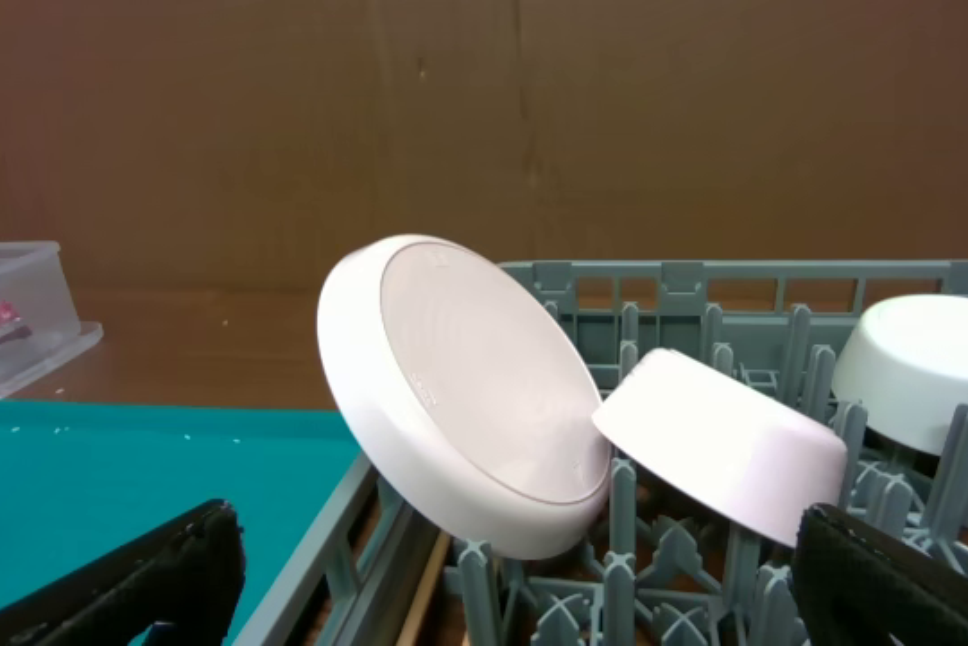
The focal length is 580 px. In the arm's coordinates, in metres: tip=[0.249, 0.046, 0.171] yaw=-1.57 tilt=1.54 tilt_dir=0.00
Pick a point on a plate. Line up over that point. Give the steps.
Plate: pixel (468, 395)
Spot straight below the gripper: below the image
Error right in the image ≈ -0.027 m
Error up in the image ≈ 0.144 m
Image right, in the arm's axes = (cos(yaw), sin(yaw)) = (cos(-1.57), sin(-1.57)) = (0.001, -1.000)
Image up, in the arm's axes = (-sin(yaw), cos(yaw)) = (1.000, 0.001)
Move = error right × image right + error up × image up = -0.027 × (0.001, -1.000) + 0.144 × (1.000, 0.001) = (0.144, 0.027) m
Target = tip + move = (0.249, 0.046) + (0.144, 0.027) = (0.393, 0.073) m
Length of the move = √(0.144² + 0.027²) = 0.147 m
Already lined up (within 0.02 m)? 0.147 ≥ 0.02, so no
